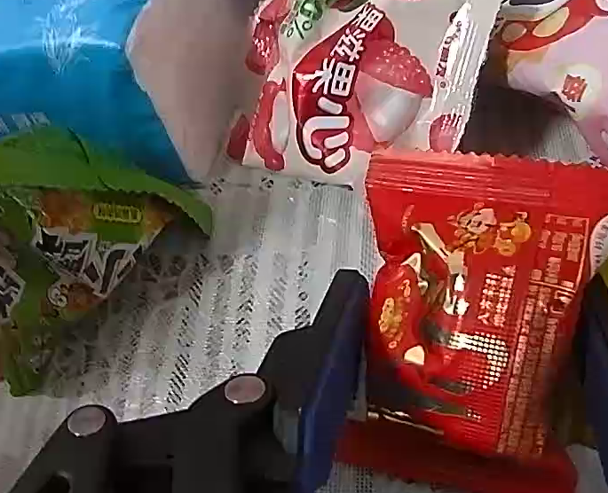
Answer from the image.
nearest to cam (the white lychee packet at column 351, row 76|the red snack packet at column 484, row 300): The red snack packet
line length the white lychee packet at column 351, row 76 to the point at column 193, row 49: 5 centimetres
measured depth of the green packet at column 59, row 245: 12 centimetres
